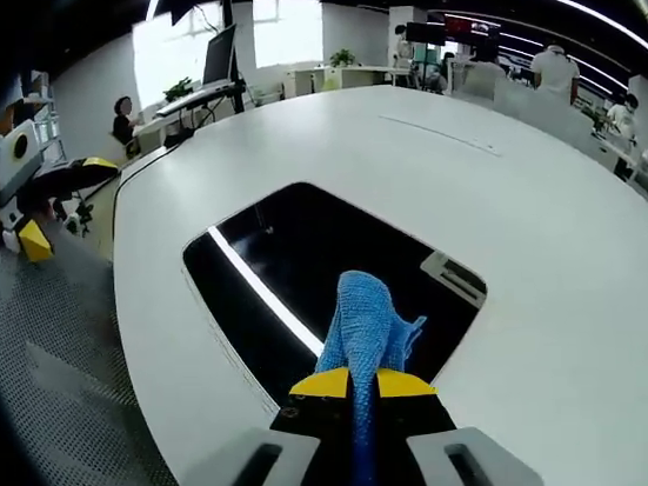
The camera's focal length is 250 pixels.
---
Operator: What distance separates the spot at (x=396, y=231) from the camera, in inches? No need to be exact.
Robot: 8 inches.
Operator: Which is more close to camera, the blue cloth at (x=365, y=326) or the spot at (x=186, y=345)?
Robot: The blue cloth at (x=365, y=326).
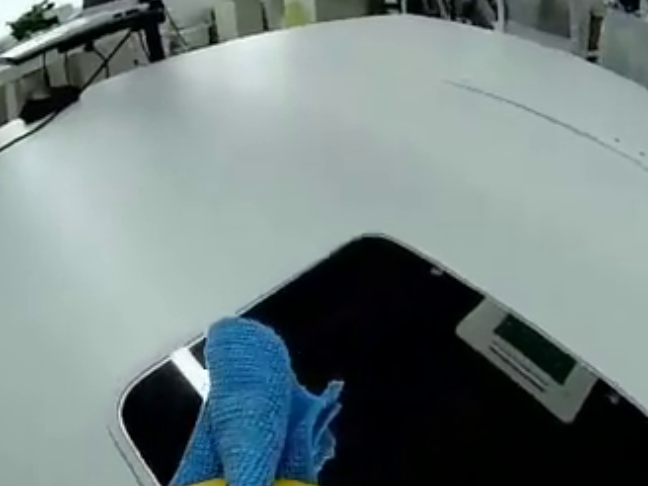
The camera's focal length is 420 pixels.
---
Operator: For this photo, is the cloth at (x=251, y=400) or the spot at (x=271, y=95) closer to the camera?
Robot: The cloth at (x=251, y=400).
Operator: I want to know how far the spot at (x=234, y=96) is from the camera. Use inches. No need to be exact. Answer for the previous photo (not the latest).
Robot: 33 inches.
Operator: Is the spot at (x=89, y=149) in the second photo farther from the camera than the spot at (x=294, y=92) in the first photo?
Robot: Nope.
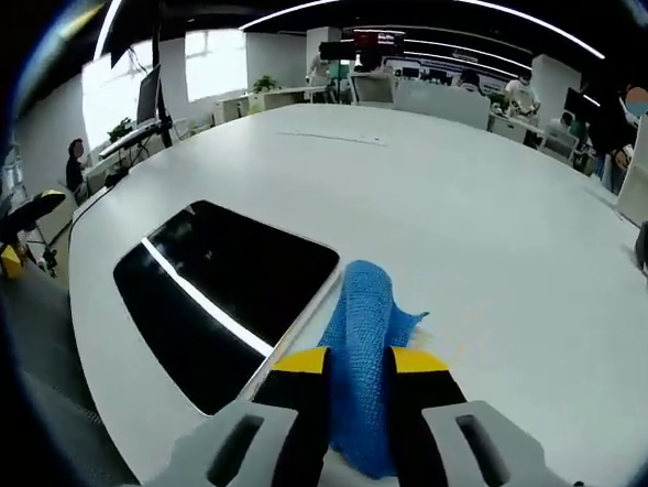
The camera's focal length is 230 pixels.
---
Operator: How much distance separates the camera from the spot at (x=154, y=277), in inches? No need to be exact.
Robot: 7 inches.
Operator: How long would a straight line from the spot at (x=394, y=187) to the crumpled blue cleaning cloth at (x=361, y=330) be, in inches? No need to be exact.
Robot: 9 inches.
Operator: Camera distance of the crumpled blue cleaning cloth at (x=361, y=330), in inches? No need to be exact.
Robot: 4 inches.
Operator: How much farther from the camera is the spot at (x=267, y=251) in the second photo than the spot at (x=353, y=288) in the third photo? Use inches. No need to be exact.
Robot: 4 inches.
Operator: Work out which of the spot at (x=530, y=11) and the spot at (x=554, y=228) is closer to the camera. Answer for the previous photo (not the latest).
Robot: The spot at (x=554, y=228).
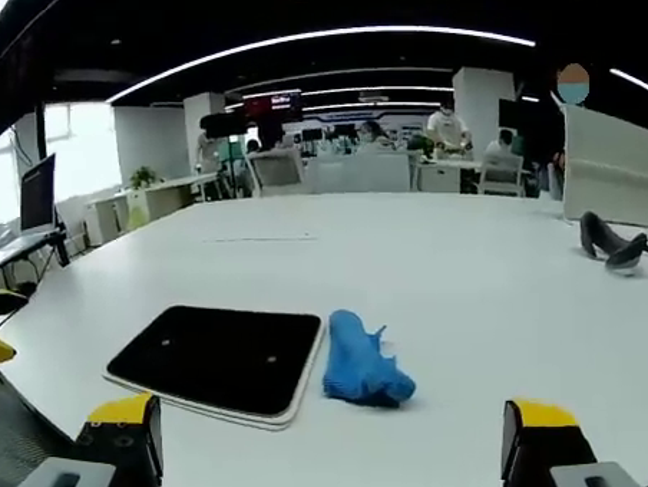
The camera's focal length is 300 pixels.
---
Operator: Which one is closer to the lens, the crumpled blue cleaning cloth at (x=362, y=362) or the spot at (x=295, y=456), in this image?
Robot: The spot at (x=295, y=456).
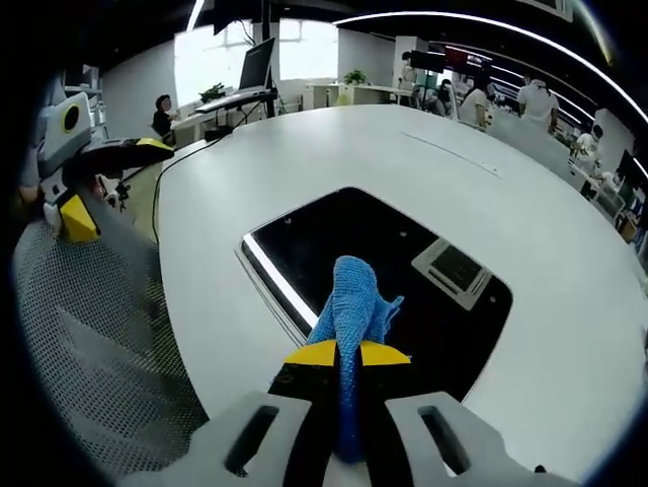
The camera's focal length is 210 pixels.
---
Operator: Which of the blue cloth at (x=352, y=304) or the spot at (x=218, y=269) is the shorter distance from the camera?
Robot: The blue cloth at (x=352, y=304).
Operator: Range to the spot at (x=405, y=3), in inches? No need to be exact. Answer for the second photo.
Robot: 136 inches.
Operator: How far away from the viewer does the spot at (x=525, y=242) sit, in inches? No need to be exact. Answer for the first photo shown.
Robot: 7 inches.
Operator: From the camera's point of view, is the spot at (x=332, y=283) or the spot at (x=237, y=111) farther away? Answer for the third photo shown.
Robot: The spot at (x=237, y=111).
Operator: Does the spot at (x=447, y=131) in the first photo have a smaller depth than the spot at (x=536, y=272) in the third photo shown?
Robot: Nope.
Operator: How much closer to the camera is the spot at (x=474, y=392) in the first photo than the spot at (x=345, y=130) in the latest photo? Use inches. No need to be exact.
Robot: 15 inches.
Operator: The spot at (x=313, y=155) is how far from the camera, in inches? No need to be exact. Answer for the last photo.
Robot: 14 inches.
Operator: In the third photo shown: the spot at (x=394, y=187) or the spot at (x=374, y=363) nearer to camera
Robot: The spot at (x=374, y=363).
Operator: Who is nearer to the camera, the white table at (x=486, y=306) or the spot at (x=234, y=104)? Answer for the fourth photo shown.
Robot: The white table at (x=486, y=306).
